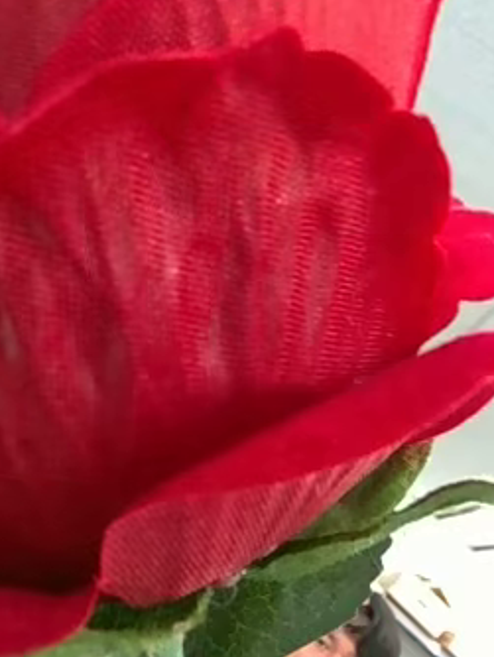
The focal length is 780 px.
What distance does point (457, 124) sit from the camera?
2743 mm

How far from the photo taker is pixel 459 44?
2.445 m

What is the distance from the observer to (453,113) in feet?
8.879

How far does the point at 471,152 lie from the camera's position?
2.807 meters

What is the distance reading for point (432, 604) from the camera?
217.56 inches
